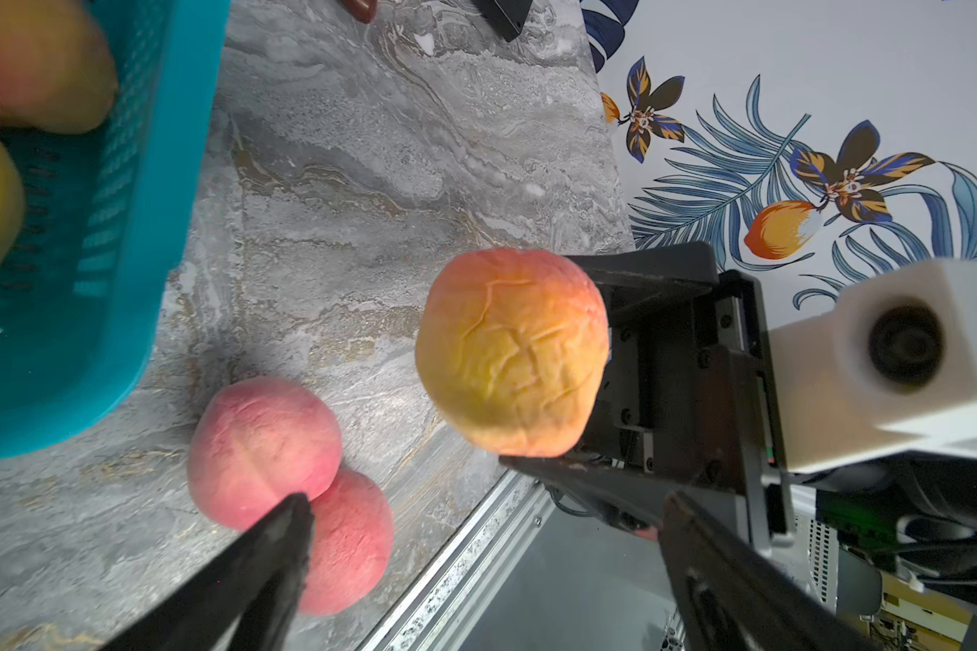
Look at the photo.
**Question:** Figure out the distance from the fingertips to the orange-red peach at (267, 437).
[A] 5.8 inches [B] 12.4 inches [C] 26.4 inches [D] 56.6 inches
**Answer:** [A]

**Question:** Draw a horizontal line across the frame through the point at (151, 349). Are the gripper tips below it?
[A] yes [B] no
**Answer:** [A]

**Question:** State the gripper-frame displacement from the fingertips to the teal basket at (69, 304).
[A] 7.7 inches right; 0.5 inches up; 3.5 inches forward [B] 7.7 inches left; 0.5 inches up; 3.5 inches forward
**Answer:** [B]

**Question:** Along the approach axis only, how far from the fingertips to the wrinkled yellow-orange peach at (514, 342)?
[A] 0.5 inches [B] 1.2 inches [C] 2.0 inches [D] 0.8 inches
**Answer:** [B]

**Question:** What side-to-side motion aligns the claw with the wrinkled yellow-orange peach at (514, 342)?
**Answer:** 0.3 inches right

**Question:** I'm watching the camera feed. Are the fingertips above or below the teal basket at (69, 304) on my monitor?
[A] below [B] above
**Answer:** [A]

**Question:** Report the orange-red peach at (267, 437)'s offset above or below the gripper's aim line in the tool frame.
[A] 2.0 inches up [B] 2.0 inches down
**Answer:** [B]

